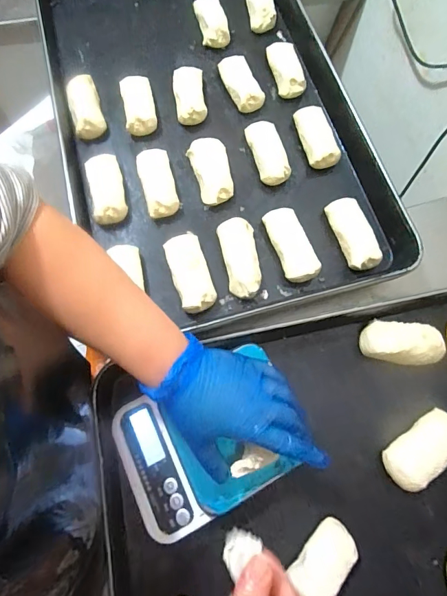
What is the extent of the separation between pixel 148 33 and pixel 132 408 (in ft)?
1.850

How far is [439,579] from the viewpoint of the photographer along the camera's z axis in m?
0.479

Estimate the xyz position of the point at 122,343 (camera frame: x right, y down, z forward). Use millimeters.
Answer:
(-87, 34, 347)

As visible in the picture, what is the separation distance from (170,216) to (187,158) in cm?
9.3

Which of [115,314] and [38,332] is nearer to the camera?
[38,332]

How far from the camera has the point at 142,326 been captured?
14.08 inches

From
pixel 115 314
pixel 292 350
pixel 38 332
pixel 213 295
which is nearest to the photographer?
pixel 38 332

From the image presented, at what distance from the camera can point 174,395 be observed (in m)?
0.362

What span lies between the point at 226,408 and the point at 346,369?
210mm

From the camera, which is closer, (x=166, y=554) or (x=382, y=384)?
(x=166, y=554)

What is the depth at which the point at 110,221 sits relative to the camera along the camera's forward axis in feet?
1.565

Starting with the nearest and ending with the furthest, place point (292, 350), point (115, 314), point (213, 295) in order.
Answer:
point (115, 314) < point (213, 295) < point (292, 350)

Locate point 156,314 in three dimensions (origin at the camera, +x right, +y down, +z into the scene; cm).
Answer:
(-6.3, 1.1, 37.3)

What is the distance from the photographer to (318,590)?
0.439m

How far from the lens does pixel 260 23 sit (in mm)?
574

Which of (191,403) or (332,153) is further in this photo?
(332,153)

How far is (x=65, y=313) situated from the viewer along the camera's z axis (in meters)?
0.323

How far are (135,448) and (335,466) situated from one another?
22.1 centimetres

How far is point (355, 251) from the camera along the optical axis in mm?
497

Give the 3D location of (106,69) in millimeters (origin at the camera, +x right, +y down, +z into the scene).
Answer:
(-181, -352, 545)

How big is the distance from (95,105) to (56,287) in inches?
13.10

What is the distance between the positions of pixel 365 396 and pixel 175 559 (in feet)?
0.885

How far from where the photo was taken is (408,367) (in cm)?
52.5
